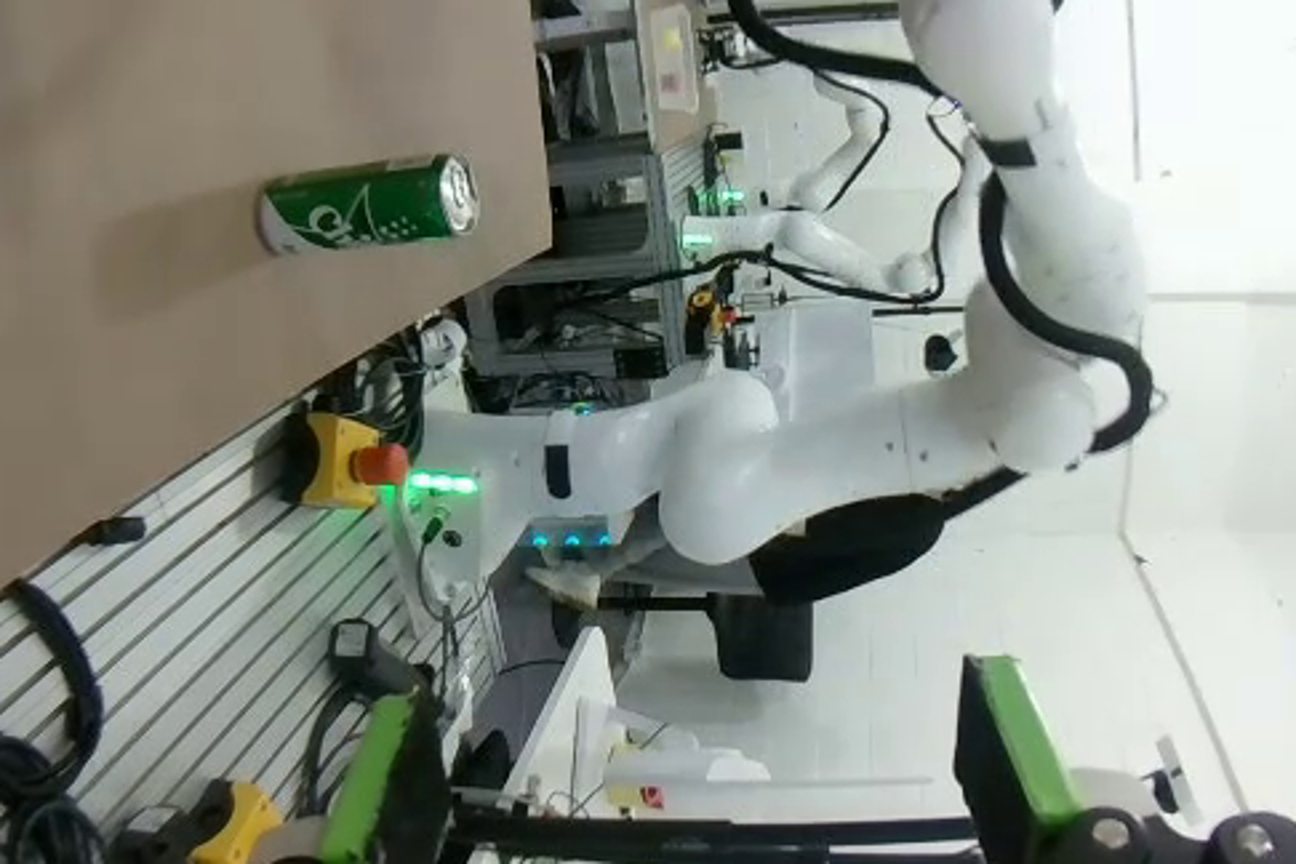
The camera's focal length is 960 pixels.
**Question:** how wide the green can is?
**Answer:** 49 millimetres.

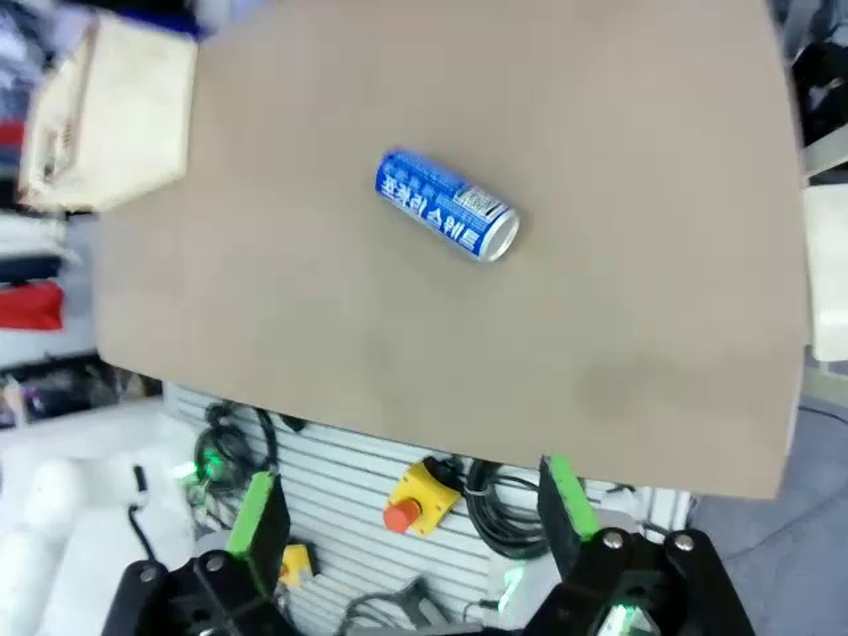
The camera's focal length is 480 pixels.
**Question:** how wide the can is?
**Answer:** 52 millimetres.

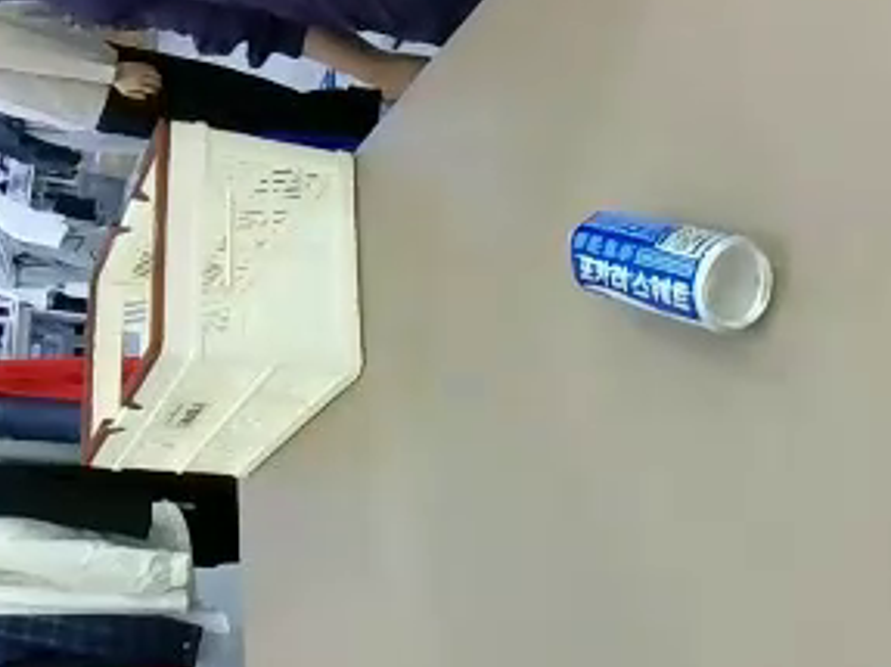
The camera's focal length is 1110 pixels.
**Question:** how wide the blue-and-white can is?
**Answer:** 47 millimetres.

